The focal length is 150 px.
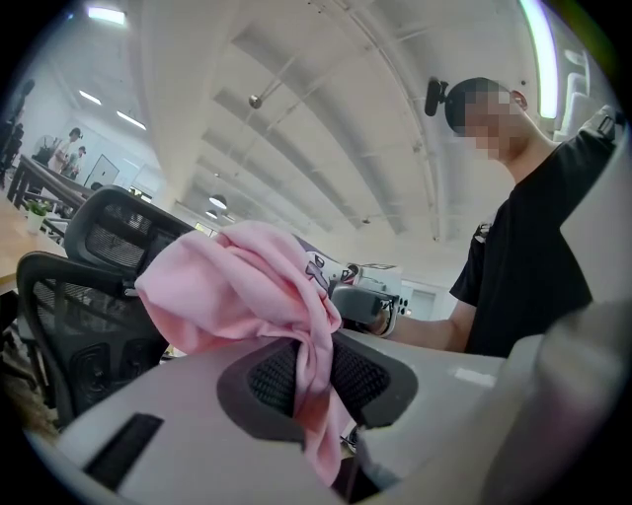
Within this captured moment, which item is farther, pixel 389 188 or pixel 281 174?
pixel 281 174

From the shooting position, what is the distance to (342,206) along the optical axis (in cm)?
431.3

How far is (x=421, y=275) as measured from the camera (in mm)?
3894

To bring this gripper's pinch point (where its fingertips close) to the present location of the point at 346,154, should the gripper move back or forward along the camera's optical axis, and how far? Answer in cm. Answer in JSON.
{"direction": "forward", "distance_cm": 227.2}

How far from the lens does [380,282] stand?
7.78 inches

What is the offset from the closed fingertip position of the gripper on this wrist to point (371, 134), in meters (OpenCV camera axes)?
(0.886, -1.965, 1.824)

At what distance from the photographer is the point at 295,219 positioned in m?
5.708

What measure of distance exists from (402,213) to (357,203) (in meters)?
1.214

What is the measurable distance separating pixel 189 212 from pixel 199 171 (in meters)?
1.902

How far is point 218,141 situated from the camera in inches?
116.10

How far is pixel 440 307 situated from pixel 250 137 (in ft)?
22.422

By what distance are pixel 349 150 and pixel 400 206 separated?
1877 millimetres

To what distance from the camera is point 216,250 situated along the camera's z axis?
3.51 inches

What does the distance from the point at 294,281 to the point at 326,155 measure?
341.0cm

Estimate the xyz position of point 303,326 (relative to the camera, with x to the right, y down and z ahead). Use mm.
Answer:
(-8, 47, 91)

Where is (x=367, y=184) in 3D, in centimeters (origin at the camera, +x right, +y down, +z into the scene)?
(110.3, -146.6, 291.2)

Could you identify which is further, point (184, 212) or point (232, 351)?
point (184, 212)

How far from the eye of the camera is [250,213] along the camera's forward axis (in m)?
5.690

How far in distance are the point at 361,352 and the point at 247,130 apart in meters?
4.038

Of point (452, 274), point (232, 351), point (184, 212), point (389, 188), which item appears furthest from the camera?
point (184, 212)

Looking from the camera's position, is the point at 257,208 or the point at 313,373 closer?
the point at 313,373

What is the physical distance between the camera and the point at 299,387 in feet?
0.268

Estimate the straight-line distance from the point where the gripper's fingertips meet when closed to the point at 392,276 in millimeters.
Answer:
132

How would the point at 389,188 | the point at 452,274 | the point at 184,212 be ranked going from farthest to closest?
1. the point at 184,212
2. the point at 452,274
3. the point at 389,188

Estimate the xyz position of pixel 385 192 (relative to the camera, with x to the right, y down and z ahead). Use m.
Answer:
(1.591, -1.396, 3.092)

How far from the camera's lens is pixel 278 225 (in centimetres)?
601.7

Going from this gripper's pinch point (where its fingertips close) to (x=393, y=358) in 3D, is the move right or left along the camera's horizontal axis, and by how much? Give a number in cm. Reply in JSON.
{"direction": "right", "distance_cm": 3.1}
